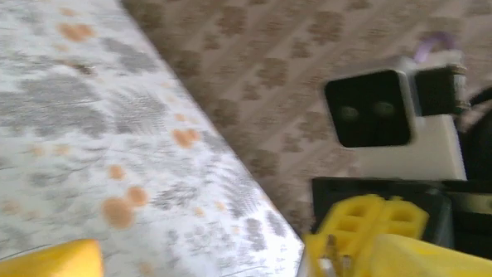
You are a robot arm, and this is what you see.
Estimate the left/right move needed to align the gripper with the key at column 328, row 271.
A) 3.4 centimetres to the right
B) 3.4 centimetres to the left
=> A
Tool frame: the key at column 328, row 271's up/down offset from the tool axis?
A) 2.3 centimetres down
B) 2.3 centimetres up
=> A
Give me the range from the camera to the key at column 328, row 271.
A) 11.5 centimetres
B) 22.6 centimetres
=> A
